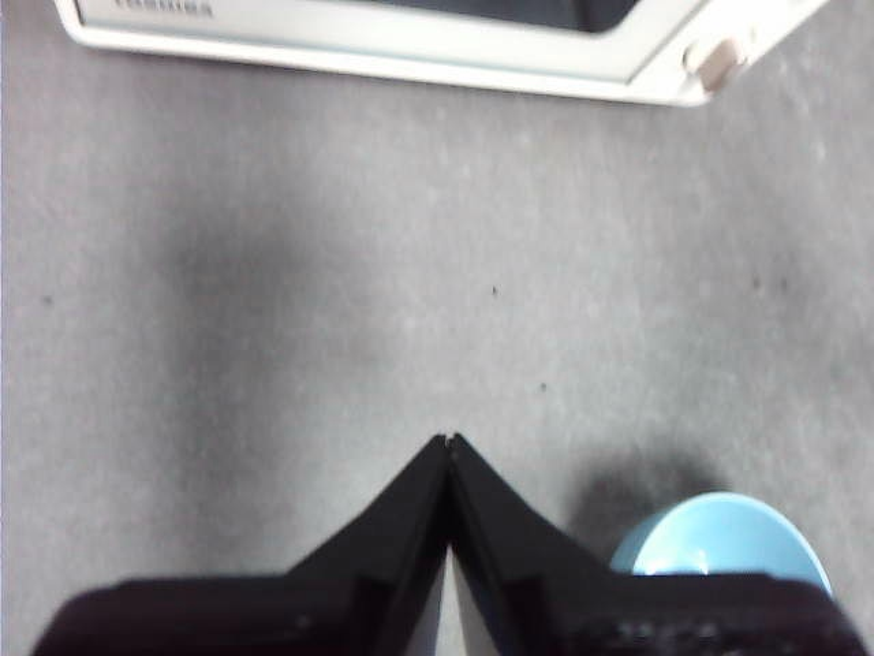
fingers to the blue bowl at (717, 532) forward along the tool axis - 0.161 meters
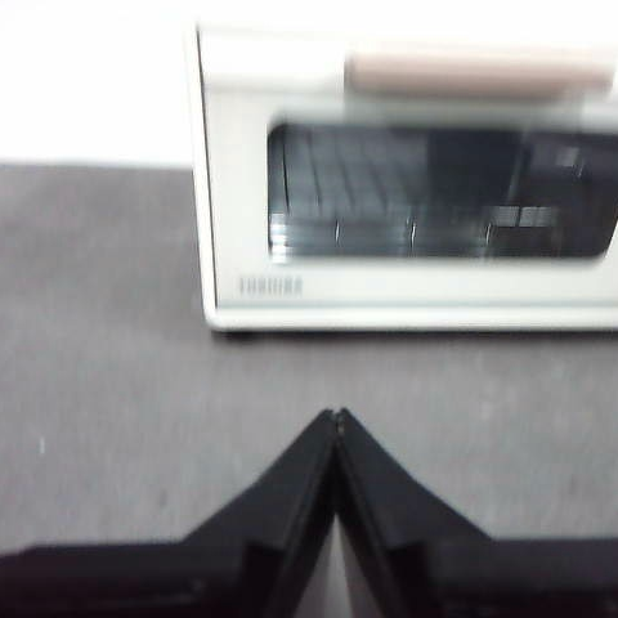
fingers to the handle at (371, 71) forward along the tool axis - 0.226 meters
